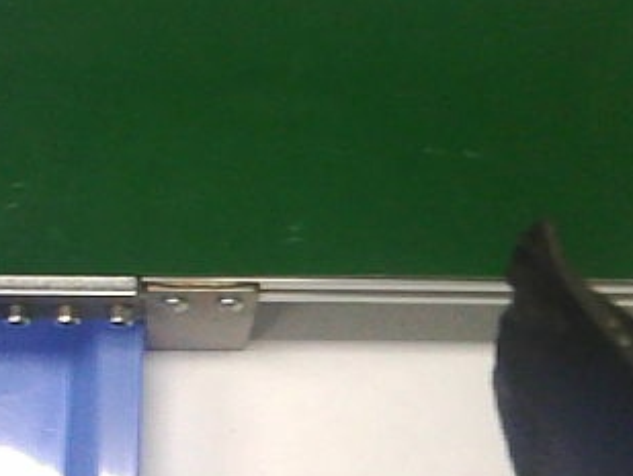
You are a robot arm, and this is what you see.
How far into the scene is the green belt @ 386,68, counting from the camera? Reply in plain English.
Somewhere near 0.314 m.

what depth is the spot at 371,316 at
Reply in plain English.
Roughly 0.334 m from the viewpoint.

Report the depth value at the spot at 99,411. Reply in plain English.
About 0.309 m from the camera.

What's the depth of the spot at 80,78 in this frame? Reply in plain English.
It's about 0.299 m away.

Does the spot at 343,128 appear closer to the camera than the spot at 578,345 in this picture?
no

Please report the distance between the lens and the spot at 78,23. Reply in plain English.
Maybe 0.306 m.

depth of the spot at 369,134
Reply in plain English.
About 0.305 m.

